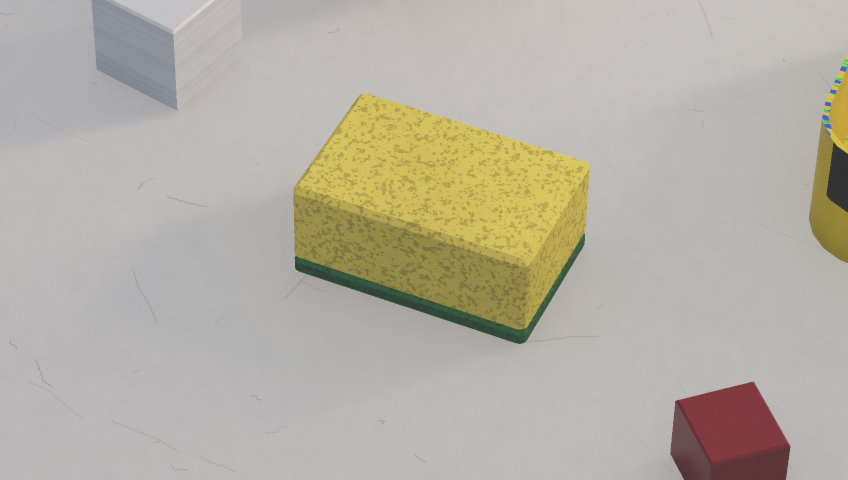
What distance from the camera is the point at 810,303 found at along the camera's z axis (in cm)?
114.9

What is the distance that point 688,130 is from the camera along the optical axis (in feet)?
3.981

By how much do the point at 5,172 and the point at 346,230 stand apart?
0.461 feet

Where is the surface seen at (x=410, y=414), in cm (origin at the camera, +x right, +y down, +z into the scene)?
(-0.5, 5.9, 110.9)

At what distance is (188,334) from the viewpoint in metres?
1.134

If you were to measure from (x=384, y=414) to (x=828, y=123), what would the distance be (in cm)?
18.7

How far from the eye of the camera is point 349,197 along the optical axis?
112.6 cm

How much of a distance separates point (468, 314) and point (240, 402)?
86mm

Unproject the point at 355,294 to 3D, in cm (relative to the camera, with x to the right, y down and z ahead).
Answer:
(-2.4, 1.9, 114.9)

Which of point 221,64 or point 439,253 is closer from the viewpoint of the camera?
point 439,253

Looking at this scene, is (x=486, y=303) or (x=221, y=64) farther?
(x=221, y=64)

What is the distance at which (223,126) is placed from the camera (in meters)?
1.211

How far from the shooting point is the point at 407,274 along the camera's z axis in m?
1.133

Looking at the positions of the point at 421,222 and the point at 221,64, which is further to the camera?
the point at 221,64

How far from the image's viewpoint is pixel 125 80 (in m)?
1.225

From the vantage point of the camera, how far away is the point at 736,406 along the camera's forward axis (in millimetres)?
1076

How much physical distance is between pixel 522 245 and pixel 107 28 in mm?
198
